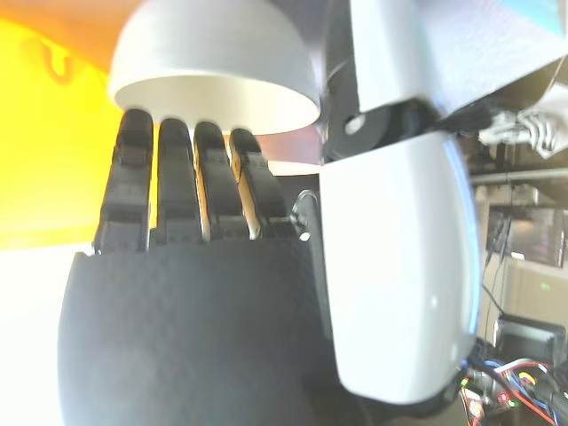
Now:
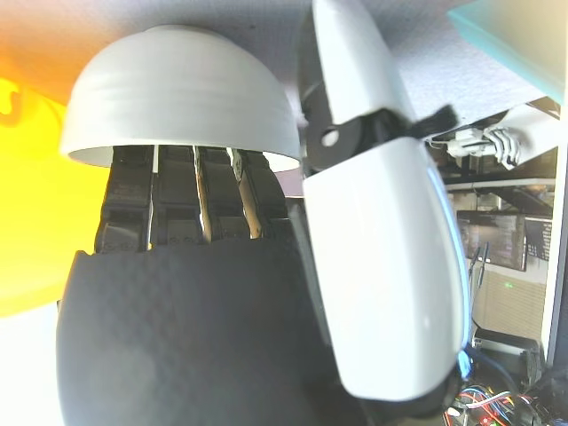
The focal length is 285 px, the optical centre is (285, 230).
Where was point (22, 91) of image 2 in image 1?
[73, 57]
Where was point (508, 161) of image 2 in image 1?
[544, 147]
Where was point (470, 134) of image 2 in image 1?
[503, 120]
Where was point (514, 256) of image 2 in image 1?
[550, 251]
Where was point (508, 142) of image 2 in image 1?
[544, 127]
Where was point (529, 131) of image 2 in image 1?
[565, 116]
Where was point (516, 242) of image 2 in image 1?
[553, 237]
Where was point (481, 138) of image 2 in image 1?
[514, 124]
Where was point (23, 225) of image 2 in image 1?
[72, 169]
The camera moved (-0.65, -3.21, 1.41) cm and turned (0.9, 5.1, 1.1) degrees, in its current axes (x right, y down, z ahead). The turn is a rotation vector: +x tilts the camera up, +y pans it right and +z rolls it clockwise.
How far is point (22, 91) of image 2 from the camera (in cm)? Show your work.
Same point in image 1: (73, 57)
Lens distortion: too large to triangulate
Estimated depth ≈ 17.1 cm
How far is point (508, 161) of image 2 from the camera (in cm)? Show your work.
Same point in image 1: (544, 147)
Lens distortion: too large to triangulate
Estimated depth ≈ 83.0 cm
